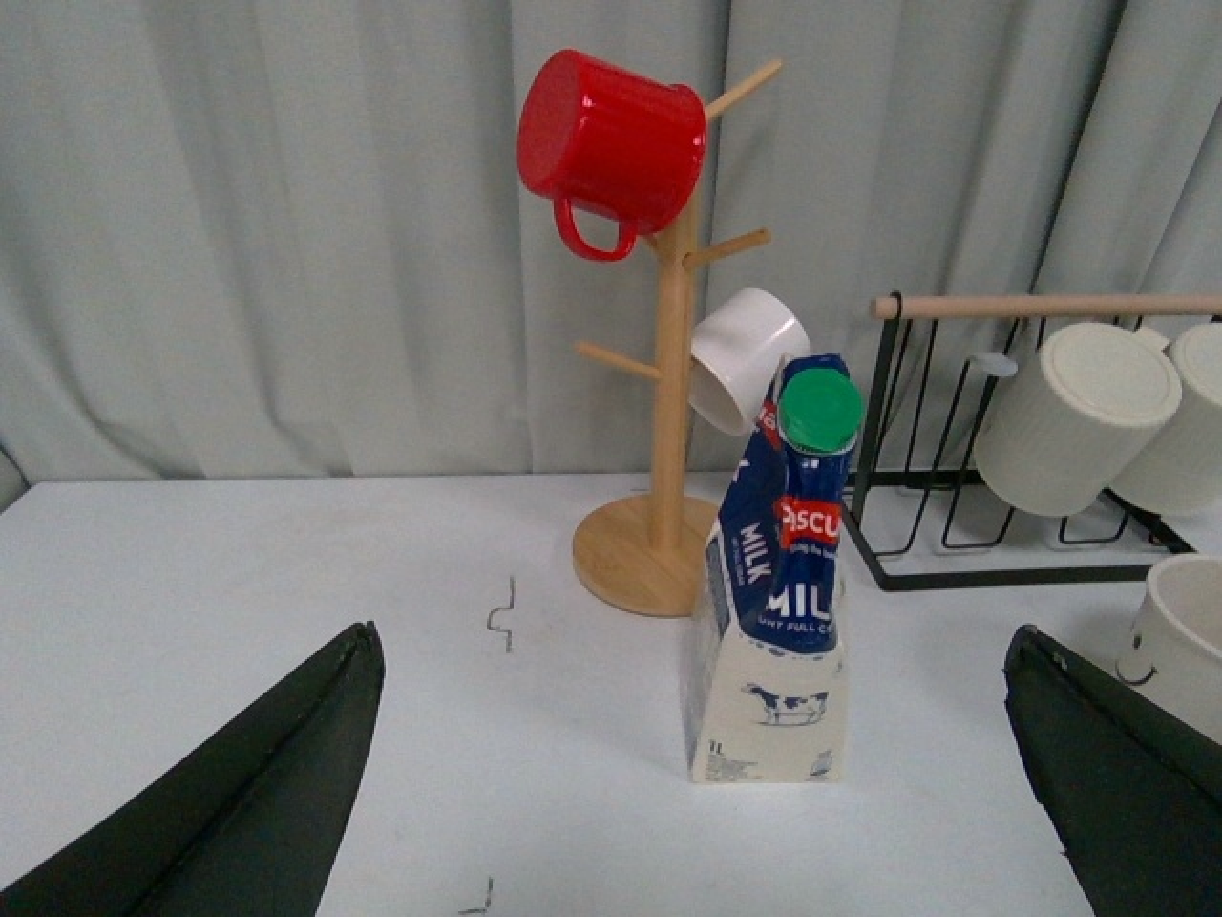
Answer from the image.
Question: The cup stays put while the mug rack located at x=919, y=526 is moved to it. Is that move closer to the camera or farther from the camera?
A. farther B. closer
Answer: B

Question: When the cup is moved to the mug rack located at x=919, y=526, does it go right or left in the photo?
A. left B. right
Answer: B

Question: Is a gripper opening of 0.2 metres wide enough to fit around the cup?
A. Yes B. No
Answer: A

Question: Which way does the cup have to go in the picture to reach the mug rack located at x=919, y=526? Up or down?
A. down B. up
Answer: A

